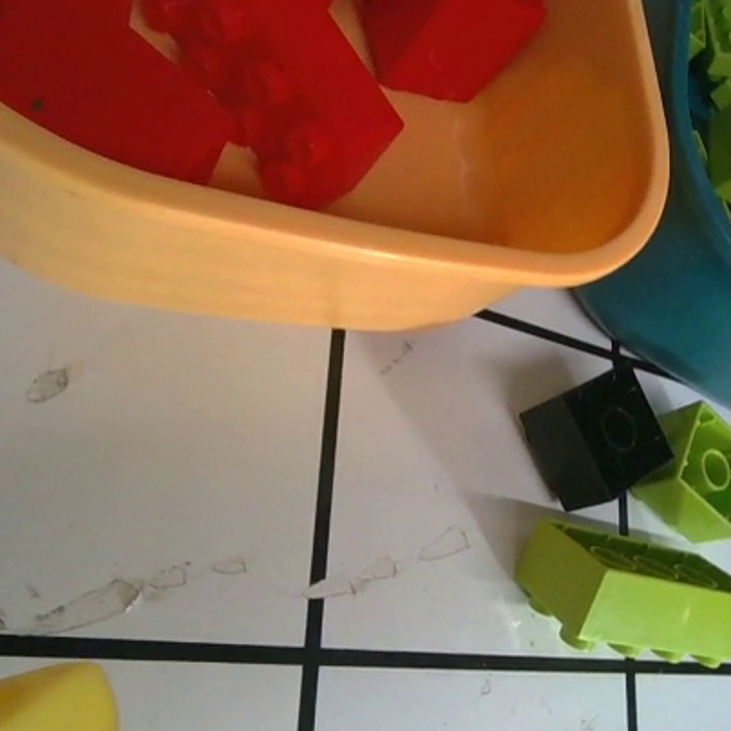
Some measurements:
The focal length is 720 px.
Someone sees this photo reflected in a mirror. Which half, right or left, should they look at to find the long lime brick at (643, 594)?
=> left
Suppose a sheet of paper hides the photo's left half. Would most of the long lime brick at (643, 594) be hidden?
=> no
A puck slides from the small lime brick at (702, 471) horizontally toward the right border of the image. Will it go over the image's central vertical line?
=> no
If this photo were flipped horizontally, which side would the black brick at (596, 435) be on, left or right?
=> left
